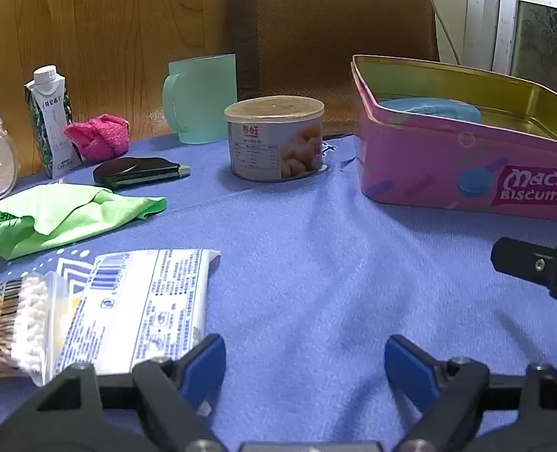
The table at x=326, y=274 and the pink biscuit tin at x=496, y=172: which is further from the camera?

The pink biscuit tin

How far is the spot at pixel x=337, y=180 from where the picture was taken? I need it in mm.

About 279 mm

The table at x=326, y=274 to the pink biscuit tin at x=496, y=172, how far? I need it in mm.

About 151 mm

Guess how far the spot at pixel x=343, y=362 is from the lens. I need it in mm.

About 148 mm

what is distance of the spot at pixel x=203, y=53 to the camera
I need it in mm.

About 480 mm

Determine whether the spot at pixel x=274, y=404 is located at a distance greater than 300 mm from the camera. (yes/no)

No

